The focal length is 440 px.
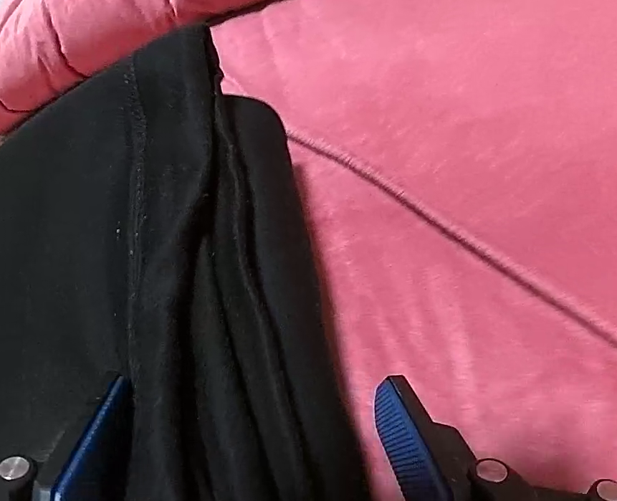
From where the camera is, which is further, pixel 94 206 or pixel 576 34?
pixel 576 34

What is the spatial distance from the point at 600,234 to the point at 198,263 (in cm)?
15.5

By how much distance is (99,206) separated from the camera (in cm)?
16.5

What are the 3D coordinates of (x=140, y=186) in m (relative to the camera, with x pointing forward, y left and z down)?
(0.160, 0.064, -0.025)

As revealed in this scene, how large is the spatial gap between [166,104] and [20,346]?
121mm

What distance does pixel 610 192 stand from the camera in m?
0.161

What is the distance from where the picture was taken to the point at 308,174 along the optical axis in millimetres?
231

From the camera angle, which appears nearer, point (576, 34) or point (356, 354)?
point (356, 354)

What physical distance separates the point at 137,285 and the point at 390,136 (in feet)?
0.504

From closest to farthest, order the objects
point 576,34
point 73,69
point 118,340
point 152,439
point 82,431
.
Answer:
point 82,431
point 152,439
point 118,340
point 576,34
point 73,69

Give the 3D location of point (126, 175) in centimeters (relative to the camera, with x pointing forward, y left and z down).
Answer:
(16.8, 7.3, -3.1)

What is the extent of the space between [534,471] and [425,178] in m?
0.135

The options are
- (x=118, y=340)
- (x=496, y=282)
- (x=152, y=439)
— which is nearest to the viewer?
(x=152, y=439)

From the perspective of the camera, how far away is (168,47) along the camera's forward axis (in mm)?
199

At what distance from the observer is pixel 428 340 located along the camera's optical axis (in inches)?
5.98

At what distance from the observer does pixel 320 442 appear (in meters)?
0.115

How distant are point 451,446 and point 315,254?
12.1cm

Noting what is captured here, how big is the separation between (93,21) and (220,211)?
0.511 metres

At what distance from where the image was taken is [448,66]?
0.848 feet

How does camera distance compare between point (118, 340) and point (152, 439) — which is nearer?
point (152, 439)

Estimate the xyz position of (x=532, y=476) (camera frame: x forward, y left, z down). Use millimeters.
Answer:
(111, -71, 68)

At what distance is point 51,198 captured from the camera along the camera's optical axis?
0.591ft

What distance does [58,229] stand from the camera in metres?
0.169
